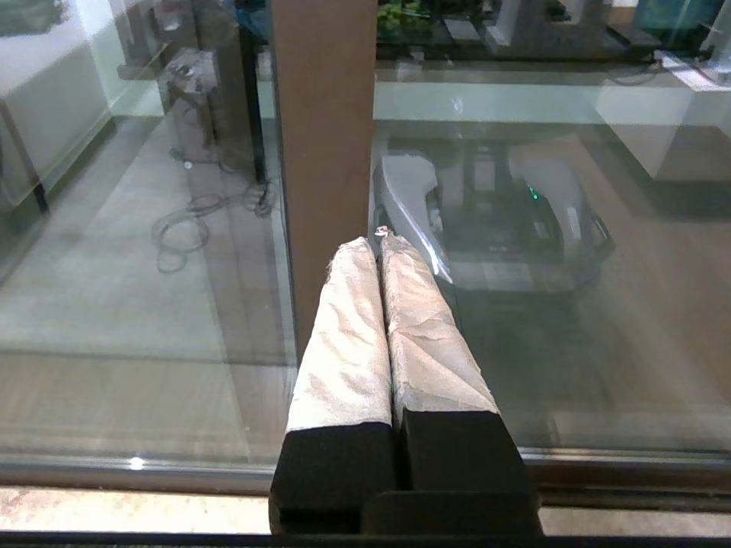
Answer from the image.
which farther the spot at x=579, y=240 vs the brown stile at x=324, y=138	spot at x=579, y=240
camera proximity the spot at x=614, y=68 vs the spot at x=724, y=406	spot at x=614, y=68
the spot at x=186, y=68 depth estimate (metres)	0.43
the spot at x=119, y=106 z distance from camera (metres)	0.45
